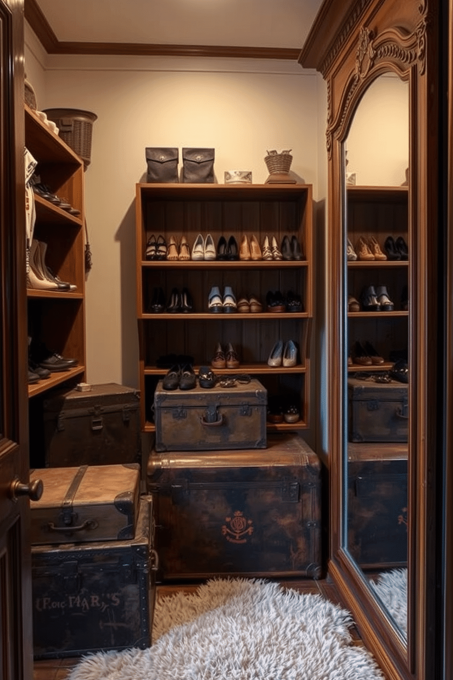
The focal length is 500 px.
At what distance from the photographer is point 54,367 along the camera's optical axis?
2340 millimetres

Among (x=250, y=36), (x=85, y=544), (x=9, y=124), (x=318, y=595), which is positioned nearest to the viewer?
(x=9, y=124)

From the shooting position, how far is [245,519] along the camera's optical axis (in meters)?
2.29

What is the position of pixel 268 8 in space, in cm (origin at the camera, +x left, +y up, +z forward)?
(-21, 165, 246)

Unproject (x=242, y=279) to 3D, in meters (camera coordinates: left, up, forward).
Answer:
(-0.09, 0.36, 2.94)

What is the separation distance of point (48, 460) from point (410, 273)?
1.83 meters

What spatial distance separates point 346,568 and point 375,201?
1500 millimetres

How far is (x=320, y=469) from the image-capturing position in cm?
232

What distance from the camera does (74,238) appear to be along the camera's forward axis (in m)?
2.68

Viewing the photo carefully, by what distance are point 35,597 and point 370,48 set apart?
7.39ft

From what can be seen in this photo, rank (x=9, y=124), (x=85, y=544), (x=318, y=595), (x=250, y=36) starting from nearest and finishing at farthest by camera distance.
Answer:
(x=9, y=124)
(x=85, y=544)
(x=318, y=595)
(x=250, y=36)

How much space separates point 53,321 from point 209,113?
1499mm

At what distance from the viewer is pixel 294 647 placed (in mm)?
1814

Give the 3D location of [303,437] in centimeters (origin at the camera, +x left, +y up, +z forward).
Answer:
(-46, -59, 300)

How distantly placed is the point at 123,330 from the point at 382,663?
2.05 m

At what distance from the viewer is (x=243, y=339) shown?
2953 mm

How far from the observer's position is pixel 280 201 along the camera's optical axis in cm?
290

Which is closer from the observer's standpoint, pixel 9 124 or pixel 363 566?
pixel 9 124

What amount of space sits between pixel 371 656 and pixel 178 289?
1961 millimetres

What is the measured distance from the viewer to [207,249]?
8.95ft

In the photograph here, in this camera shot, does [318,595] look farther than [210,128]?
No

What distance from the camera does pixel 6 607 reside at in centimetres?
104
